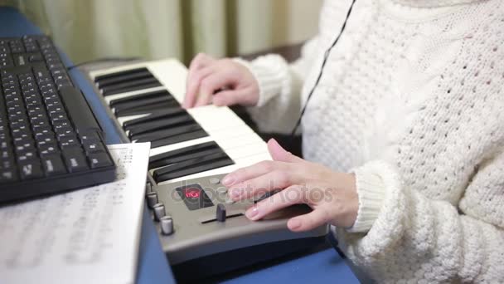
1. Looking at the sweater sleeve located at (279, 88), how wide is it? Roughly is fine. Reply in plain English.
Just about 16 cm.
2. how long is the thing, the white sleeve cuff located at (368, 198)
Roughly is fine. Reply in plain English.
around 7 cm
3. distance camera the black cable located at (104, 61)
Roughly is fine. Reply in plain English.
It's roughly 117 cm from the lens.
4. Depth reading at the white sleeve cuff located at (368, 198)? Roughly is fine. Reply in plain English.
Depth: 77 cm.
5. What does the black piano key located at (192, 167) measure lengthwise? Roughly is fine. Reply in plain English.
It's about 9 cm long.
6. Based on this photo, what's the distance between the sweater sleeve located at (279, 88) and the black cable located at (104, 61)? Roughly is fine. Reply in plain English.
29 cm
